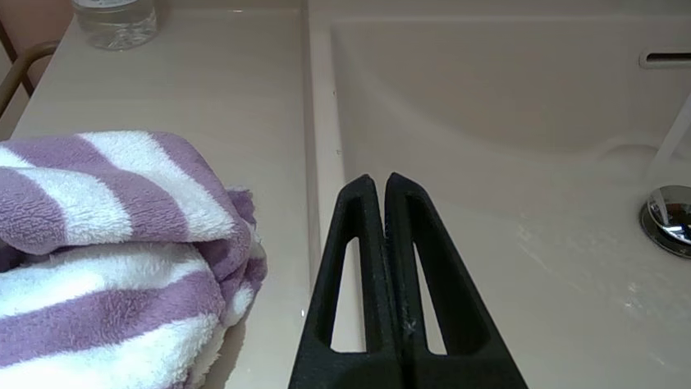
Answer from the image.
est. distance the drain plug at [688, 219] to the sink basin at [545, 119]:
0.139 m
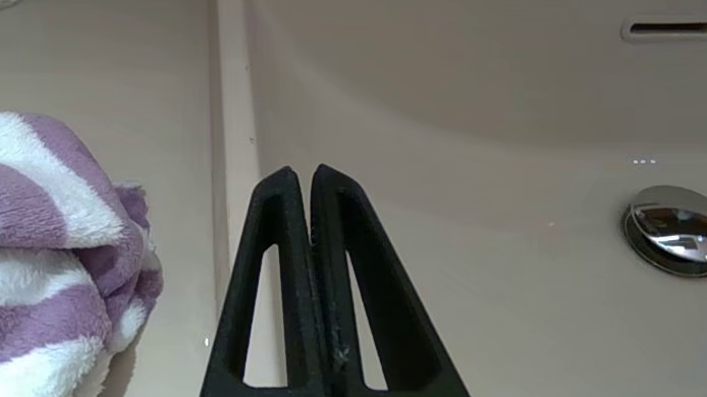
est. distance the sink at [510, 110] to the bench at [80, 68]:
0.300 m
